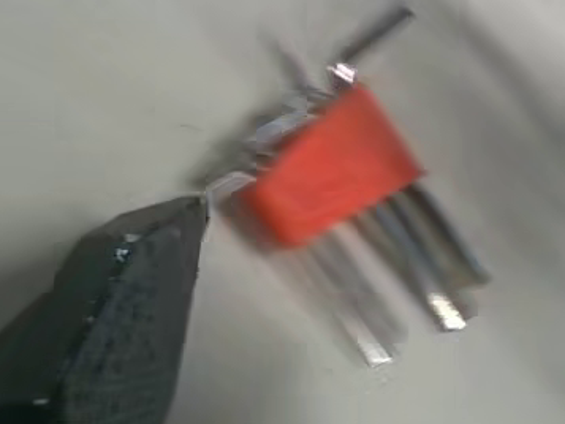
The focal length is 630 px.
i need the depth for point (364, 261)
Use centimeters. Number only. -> 14.6
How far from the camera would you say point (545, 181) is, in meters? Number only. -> 0.207
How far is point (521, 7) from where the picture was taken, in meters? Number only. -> 0.269
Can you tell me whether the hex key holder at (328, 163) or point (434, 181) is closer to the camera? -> hex key holder at (328, 163)
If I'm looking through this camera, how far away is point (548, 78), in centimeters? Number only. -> 24.8
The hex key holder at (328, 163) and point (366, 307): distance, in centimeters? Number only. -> 3.4
